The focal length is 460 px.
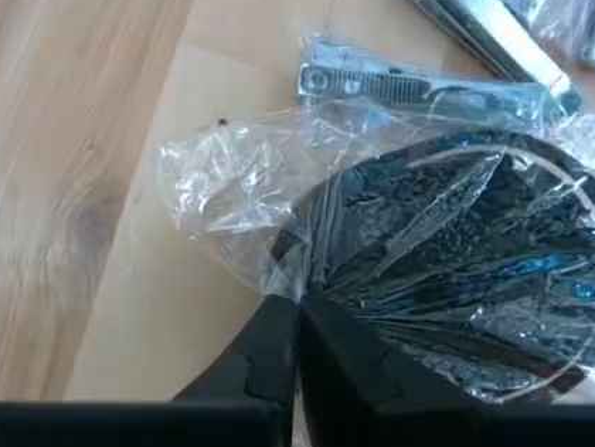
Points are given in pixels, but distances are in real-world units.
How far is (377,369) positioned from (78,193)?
0.101m

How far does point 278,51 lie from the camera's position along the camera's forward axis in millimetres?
149

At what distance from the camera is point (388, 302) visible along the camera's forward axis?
12.0cm

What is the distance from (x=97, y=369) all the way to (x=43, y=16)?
105mm

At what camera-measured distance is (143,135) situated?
135 mm

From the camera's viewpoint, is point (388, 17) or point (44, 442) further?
point (388, 17)

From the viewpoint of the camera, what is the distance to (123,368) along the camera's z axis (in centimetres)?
12.7

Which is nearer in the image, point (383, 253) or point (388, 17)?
point (383, 253)

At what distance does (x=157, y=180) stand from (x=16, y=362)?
64 mm

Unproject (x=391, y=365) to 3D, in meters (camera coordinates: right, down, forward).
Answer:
(0.014, 0.021, 0.069)

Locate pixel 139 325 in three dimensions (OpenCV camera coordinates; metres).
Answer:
(-0.046, 0.030, 0.129)

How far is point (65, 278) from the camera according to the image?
12.5 centimetres

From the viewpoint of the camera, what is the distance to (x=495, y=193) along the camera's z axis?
0.126 metres

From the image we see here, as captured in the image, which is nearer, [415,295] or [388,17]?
[415,295]

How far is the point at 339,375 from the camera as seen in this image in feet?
0.230

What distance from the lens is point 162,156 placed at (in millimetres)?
135

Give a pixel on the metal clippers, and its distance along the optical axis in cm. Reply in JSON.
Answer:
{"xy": [506, 40], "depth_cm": 16.2}

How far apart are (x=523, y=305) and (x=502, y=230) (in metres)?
0.020

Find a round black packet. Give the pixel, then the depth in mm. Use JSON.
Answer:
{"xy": [468, 268], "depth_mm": 124}
